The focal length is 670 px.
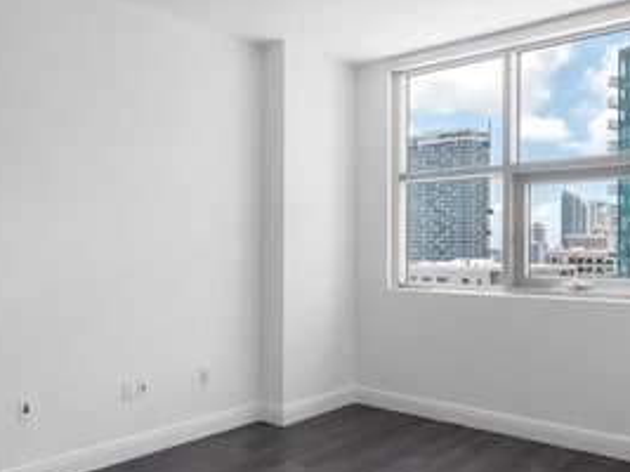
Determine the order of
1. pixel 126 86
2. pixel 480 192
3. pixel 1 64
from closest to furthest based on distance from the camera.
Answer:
pixel 1 64 < pixel 126 86 < pixel 480 192

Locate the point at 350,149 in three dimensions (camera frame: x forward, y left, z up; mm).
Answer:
(5706, -291, 698)

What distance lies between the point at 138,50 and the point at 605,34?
9.84 feet

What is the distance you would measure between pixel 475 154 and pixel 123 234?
269cm

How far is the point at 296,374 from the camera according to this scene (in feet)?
16.6

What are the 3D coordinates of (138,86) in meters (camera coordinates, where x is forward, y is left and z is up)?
(4.31, 1.11, 0.92)

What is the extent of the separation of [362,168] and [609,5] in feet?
7.03

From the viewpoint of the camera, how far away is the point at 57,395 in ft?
12.3

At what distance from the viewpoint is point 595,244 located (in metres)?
4.55

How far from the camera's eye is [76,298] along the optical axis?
12.8 feet

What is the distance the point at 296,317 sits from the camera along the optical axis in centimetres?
507

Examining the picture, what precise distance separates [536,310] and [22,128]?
11.1 ft

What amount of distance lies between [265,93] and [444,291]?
202 cm

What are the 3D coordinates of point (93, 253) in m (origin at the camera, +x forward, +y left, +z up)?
(4.00, 1.33, -0.12)

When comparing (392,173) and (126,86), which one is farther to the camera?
(392,173)

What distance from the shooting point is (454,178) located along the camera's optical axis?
17.4 ft

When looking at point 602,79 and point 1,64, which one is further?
point 602,79

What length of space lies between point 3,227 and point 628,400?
12.5 ft

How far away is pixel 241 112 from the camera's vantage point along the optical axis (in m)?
5.05

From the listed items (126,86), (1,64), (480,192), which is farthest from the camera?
(480,192)

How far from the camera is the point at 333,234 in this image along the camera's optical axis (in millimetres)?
5495

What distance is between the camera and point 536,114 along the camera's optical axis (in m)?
4.86
